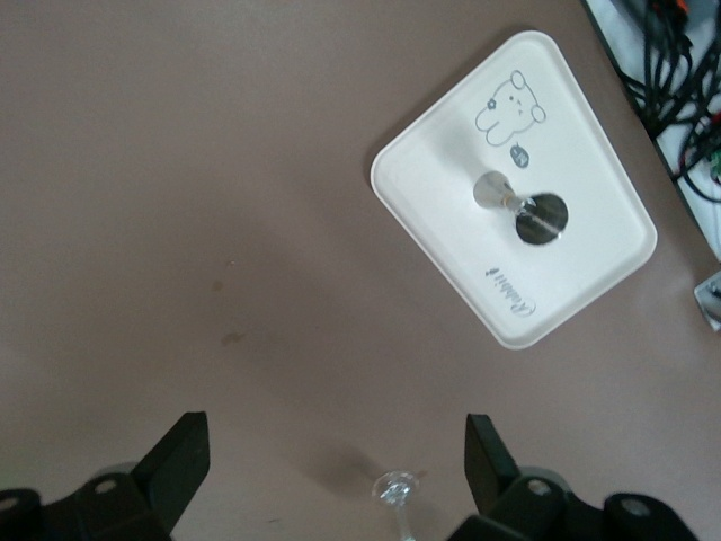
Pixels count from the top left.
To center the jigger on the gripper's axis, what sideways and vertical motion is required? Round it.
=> Right 16 cm, up 10 cm
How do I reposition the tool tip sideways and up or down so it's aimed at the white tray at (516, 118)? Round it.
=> Right 17 cm, up 20 cm
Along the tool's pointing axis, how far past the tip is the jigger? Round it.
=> 20 cm
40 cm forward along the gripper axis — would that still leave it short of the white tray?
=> Nope
